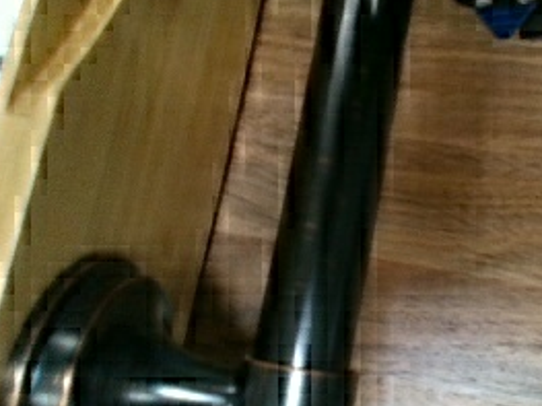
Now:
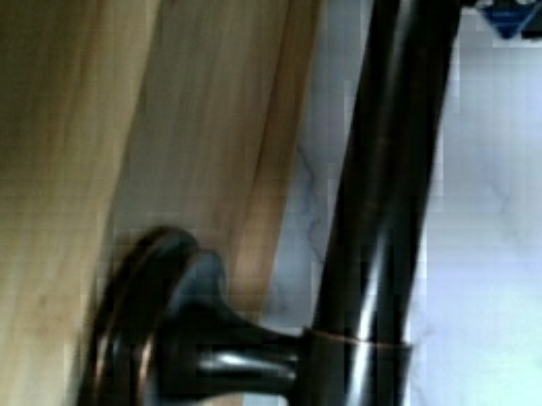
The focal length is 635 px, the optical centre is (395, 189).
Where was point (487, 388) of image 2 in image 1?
out of view
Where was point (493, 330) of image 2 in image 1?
out of view
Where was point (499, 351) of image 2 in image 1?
out of view
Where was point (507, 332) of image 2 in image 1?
out of view
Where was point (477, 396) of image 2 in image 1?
out of view
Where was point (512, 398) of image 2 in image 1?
out of view
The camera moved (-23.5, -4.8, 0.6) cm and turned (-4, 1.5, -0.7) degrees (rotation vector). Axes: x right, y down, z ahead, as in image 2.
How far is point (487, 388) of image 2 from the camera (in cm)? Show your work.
Same point in image 1: out of view, so can't triangulate
Depth ≈ 23.4 cm
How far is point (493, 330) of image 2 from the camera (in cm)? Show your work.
Same point in image 1: out of view, so can't triangulate
Depth ≈ 23.7 cm
